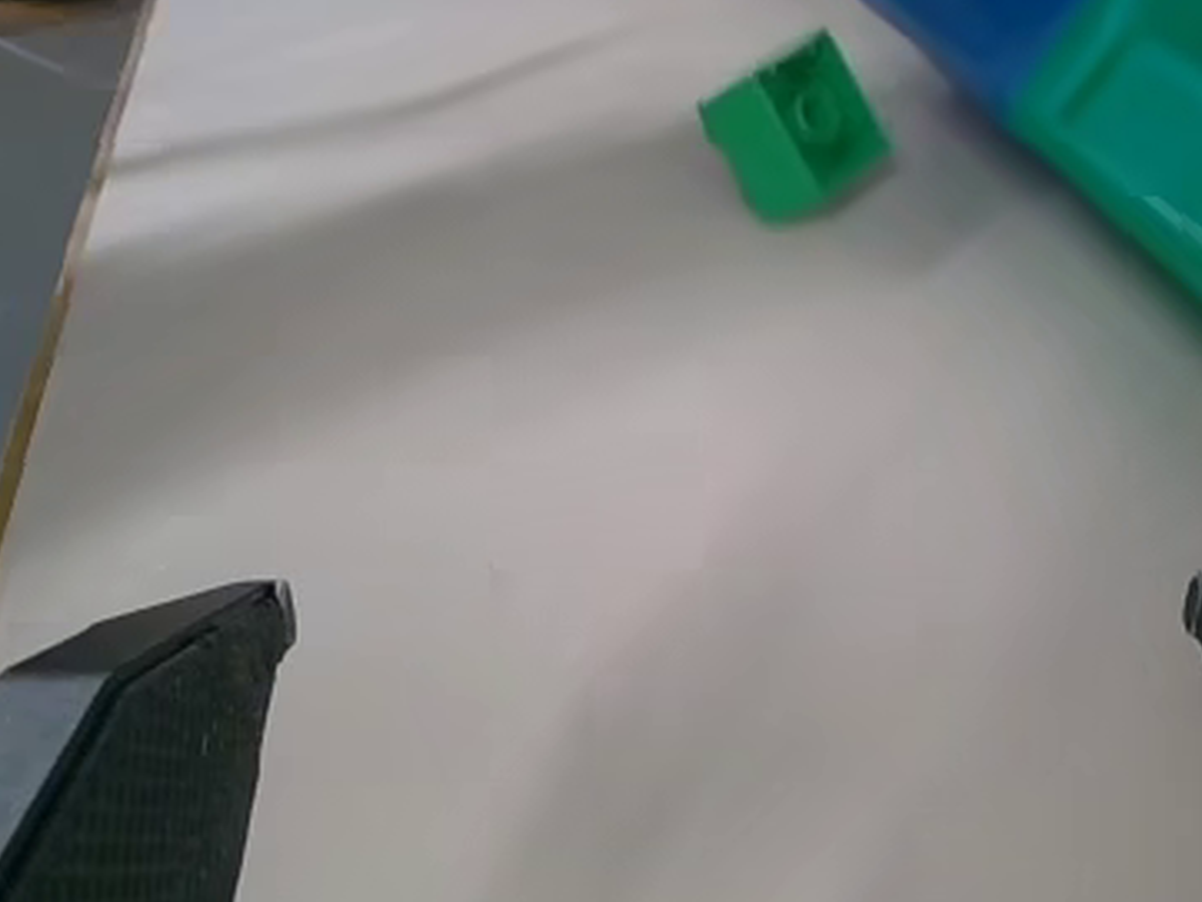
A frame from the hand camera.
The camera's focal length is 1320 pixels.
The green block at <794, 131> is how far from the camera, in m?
0.290m

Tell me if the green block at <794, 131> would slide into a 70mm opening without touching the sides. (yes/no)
Yes

